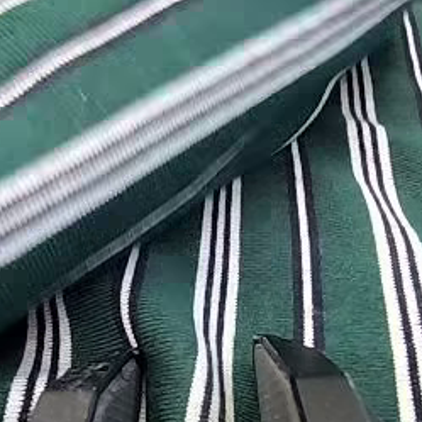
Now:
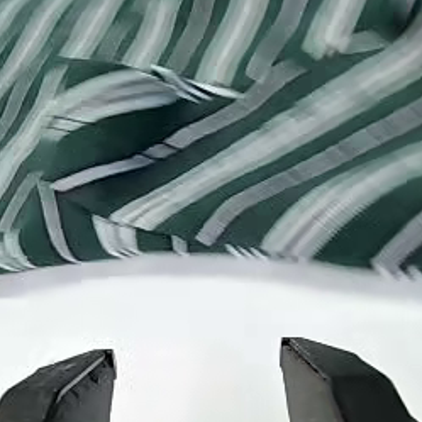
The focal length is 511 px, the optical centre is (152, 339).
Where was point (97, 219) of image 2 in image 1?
moved
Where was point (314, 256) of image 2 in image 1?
moved
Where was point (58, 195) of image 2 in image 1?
moved
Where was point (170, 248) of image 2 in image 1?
moved
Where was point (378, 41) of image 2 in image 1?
moved
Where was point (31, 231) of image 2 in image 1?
moved
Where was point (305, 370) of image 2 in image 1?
on the gripper
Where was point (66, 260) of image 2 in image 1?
moved
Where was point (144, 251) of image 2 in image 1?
moved
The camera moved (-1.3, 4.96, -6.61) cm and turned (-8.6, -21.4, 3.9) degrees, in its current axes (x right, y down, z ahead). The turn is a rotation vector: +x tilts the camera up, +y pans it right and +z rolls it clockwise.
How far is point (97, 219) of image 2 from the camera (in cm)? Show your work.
Match in image 1: it moved, so can't triangulate
Depth by eye ≈ 19.1 cm
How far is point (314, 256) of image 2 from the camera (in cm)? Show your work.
Match in image 1: it moved, so can't triangulate
Depth by eye ≈ 15.6 cm
